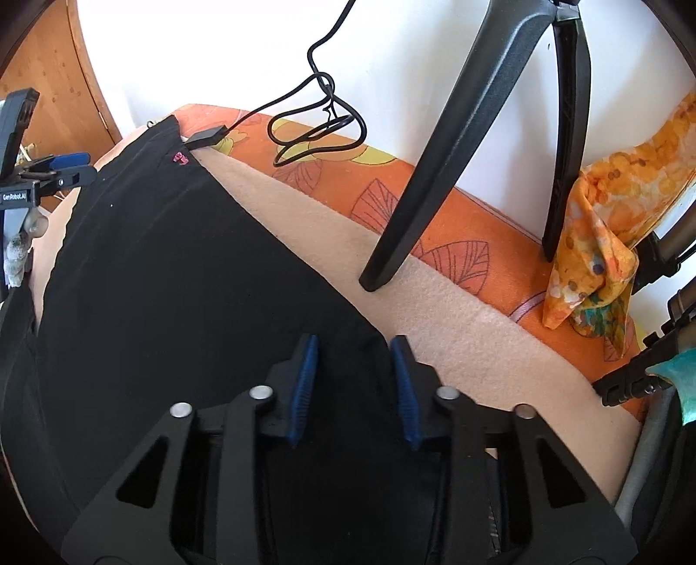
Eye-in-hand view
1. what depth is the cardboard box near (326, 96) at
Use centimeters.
Not in the image.
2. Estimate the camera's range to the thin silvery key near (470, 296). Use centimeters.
No thin silvery key in this image.
